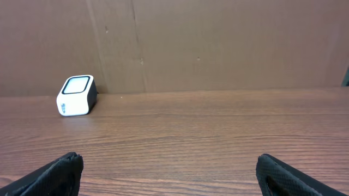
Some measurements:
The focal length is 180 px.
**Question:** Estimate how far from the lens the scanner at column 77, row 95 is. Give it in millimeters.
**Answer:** 509 mm

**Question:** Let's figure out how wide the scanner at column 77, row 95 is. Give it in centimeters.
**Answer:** 11.6 cm

